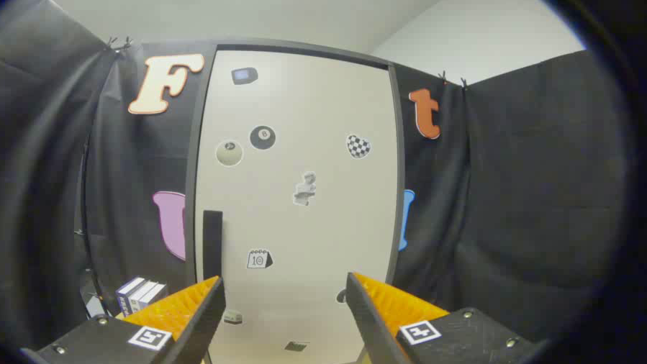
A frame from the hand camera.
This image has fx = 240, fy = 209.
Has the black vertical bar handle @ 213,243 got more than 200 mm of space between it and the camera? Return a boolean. true
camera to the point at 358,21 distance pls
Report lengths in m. around 1.487 m
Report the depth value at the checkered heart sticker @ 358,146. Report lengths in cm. around 40.6 cm
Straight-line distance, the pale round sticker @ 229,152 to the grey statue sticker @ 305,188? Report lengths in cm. around 13.9 cm
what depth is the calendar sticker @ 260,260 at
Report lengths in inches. around 14.0 in
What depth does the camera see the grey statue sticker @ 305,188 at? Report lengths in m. around 0.378 m
